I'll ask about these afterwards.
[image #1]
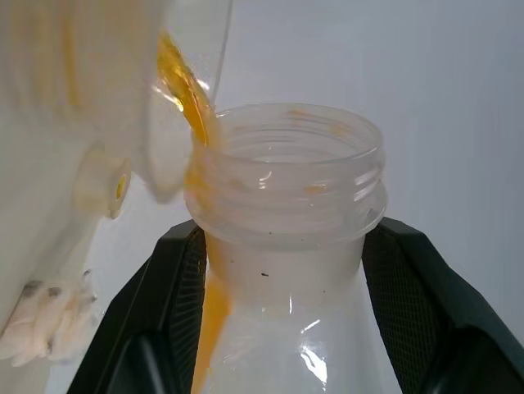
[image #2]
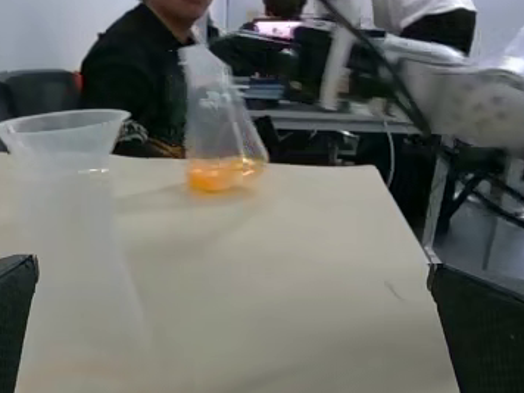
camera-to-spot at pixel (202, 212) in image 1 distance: 85mm
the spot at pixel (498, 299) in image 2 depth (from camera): 84mm
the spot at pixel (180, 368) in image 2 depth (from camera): 303mm
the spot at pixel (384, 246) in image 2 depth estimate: 476mm
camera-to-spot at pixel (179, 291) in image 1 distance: 65mm
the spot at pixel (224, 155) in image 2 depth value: 621mm
